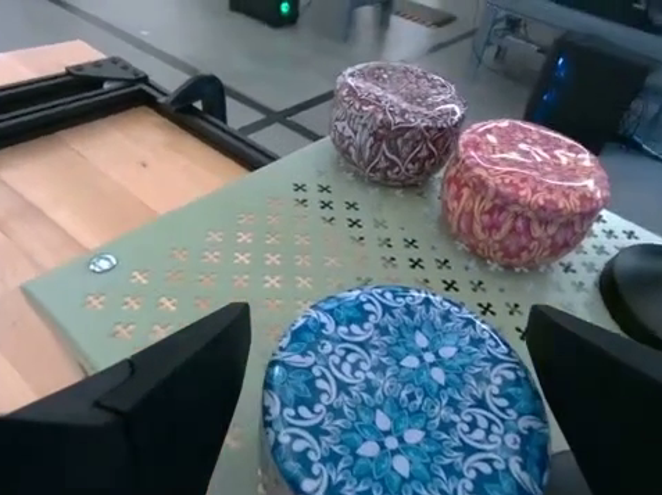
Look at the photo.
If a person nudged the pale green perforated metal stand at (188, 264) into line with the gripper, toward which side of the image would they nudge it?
Right
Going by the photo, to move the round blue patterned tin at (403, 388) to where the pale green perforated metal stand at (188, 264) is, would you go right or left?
Left
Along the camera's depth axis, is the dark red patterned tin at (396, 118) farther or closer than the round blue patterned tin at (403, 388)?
Farther
